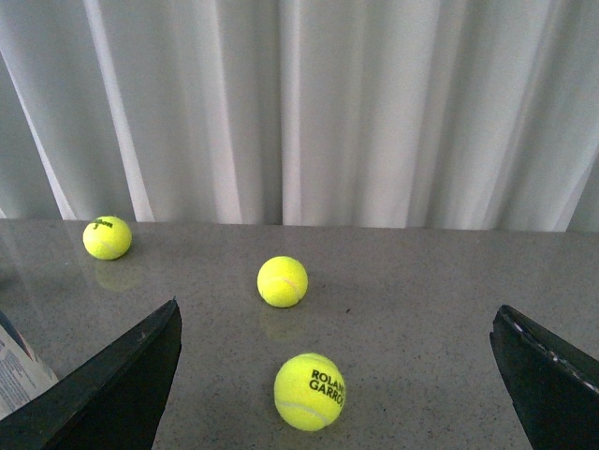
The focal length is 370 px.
A string stretched from the surface at (445, 336) to the white curtain at (309, 103) would measure thirty-nine centimetres.
The direct distance between the surface at (254, 87) and the surface at (374, 401) works out to forty-seven centimetres.
From where the picture was taken, the white curtain at (309, 103) is about fifty-eight centimetres away.
